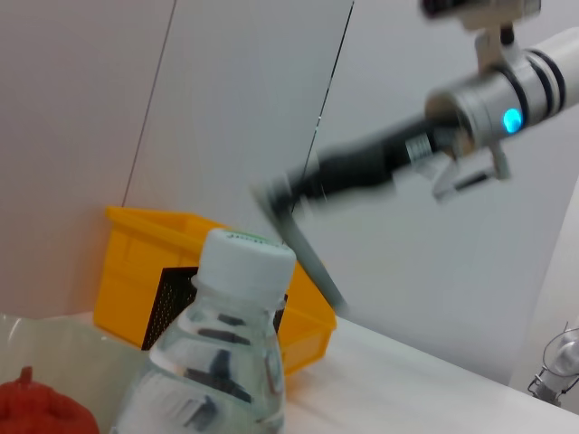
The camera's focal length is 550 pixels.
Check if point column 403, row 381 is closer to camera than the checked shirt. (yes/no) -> no checked shirt in this image
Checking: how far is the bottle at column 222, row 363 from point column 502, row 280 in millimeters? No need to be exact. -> about 741mm
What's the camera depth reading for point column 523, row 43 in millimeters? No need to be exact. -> about 816mm
